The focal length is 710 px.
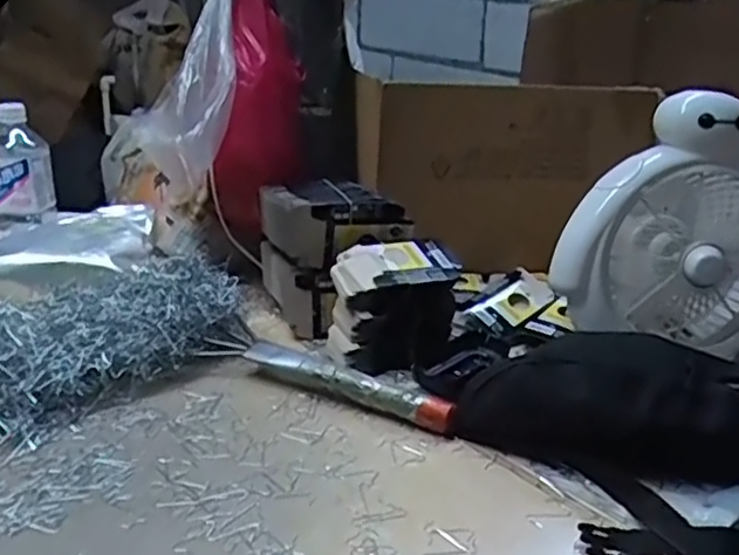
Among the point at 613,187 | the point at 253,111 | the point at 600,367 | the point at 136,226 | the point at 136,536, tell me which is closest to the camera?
the point at 136,536

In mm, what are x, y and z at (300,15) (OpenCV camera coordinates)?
(-77, -293, 792)

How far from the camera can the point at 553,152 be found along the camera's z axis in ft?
2.859

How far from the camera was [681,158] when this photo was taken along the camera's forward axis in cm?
67.2

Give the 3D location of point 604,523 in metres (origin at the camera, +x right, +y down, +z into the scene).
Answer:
(0.171, 0.179, 0.518)

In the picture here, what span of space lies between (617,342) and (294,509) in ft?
1.006

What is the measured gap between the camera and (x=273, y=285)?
2.711 ft

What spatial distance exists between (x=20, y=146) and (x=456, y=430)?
2.192ft

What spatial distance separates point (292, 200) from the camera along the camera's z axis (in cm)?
75.1

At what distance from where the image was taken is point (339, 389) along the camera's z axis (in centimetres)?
64.8

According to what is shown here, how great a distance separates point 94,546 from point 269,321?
350 millimetres

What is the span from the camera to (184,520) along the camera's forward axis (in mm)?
515

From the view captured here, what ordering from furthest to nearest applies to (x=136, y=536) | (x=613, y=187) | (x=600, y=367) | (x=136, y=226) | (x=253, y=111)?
(x=136, y=226), (x=253, y=111), (x=613, y=187), (x=600, y=367), (x=136, y=536)

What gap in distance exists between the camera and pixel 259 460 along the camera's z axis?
581 millimetres

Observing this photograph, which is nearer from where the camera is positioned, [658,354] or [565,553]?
[565,553]

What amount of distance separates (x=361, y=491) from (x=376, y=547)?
0.059 m

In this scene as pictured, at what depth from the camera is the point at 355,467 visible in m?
0.570

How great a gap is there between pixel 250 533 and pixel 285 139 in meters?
0.461

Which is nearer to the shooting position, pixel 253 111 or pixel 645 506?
pixel 645 506

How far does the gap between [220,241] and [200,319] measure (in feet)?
0.701

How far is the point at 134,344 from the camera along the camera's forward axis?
0.649 meters

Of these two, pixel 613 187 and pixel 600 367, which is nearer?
pixel 600 367

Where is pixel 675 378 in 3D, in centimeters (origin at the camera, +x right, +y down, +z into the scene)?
(23.7, 7.8, 54.9)
